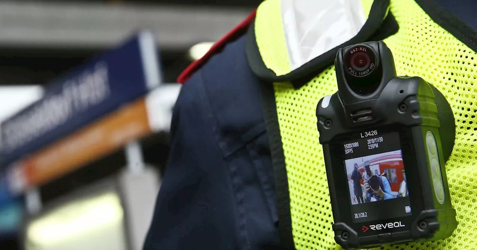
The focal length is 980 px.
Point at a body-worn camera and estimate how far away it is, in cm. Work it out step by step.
Position in the image: (385, 153)
Edges: (367, 42), (399, 243)
Apparent size = sqrt((399 - 367)^2 + (243 - 42)^2) = 204 px
Real size: about 9.6 cm
Depth = focal length * real size / apparent size = 980 * 9.6 / 204 = 46.1 cm
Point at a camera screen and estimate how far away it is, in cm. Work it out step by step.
Position in the image: (376, 177)
Edges: (370, 131), (381, 219)
Apparent size = sqrt((381 - 370)^2 + (219 - 131)^2) = 89 px
Real size: about 4.2 cm
Depth = focal length * real size / apparent size = 980 * 4.2 / 89 = 46.2 cm
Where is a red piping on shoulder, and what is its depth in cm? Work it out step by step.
Position in the image: (217, 47)
Edges: (177, 82), (255, 11)
Apparent size = sqrt((255 - 177)^2 + (82 - 11)^2) = 105 px
Real size: about 6.5 cm
Depth = focal length * real size / apparent size = 980 * 6.5 / 105 = 60.7 cm
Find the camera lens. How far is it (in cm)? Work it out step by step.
Position in the image: (360, 60)
Edges: (345, 66), (375, 55)
Apparent size = sqrt((375 - 345)^2 + (66 - 55)^2) = 32 px
Real size: about 1.5 cm
Depth = focal length * real size / apparent size = 980 * 1.5 / 32 = 45.9 cm
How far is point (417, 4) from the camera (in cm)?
51.0
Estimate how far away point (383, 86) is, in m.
0.463
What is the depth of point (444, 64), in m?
0.484
